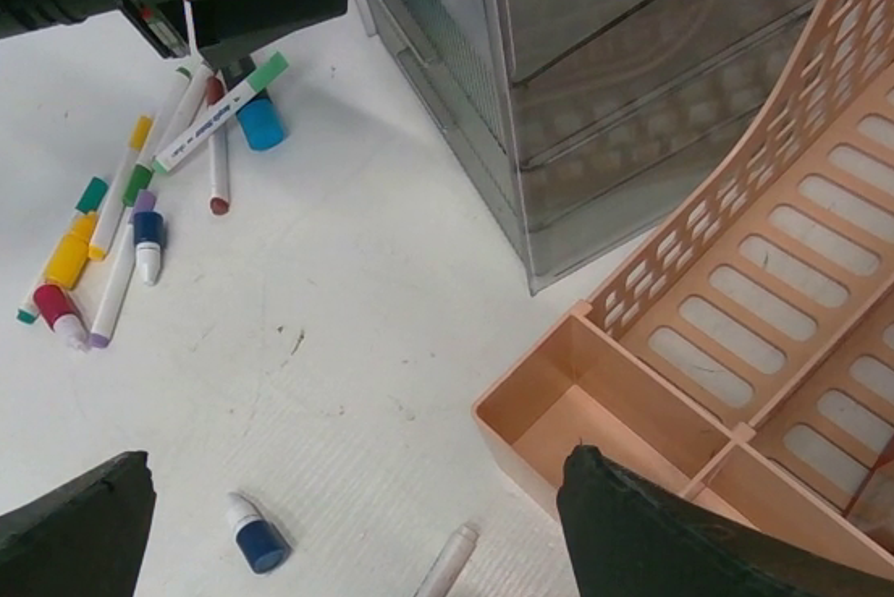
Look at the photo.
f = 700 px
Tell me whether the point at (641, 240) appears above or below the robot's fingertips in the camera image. In the camera image, the point at (641, 240) is above the robot's fingertips.
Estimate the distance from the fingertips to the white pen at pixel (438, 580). approx 22.6cm
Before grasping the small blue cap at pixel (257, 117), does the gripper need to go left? Yes
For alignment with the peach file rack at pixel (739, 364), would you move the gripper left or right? Easy: right.
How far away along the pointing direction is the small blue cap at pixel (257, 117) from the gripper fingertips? Looks like 37.6cm.
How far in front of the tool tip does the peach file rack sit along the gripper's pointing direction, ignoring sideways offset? Roughly 15.1cm.
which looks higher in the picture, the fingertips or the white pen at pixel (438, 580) In the picture, the fingertips appear higher than the white pen at pixel (438, 580).
